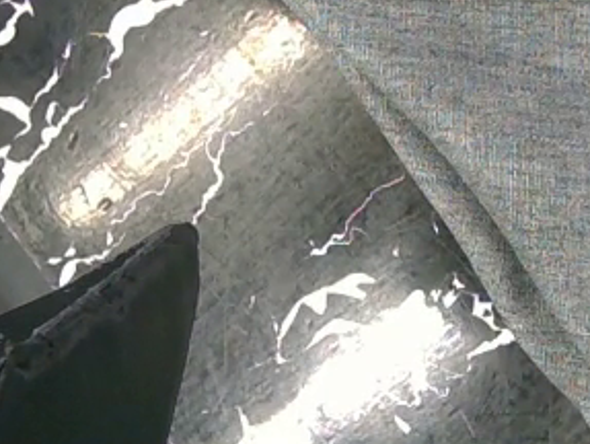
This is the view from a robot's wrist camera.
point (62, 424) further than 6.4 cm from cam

Yep.

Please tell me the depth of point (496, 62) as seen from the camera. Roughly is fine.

About 21 cm.

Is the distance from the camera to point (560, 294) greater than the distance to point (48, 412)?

Yep.

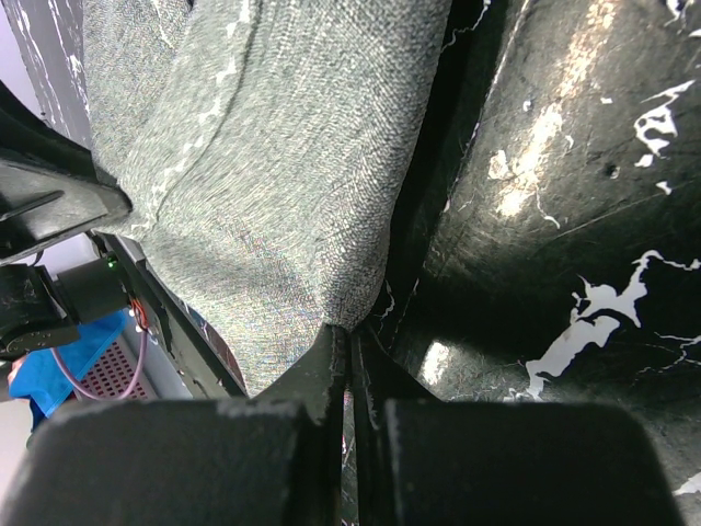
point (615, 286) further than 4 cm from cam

Yep.

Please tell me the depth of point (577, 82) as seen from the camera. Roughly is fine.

About 8 cm.

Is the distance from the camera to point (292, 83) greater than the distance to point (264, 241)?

Nope.

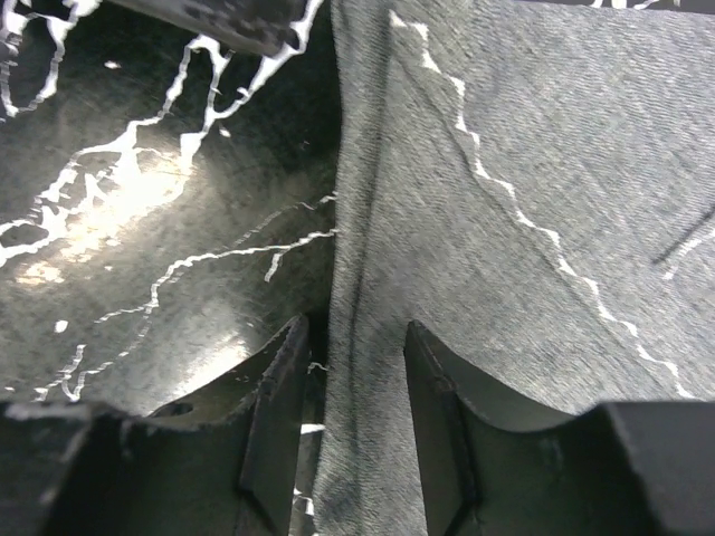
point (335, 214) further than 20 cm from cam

Nope.

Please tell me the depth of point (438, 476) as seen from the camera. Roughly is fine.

About 10 cm.

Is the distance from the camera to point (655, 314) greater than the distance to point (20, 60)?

Yep.

